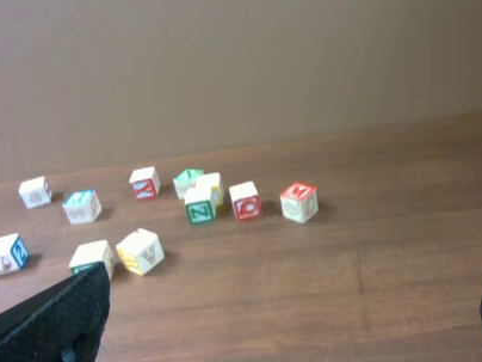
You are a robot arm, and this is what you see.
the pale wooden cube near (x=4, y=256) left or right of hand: Left
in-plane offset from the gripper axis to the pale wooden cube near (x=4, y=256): Left by 12.2 in, down by 8.0 in
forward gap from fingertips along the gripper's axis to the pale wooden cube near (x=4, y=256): 9.6 in
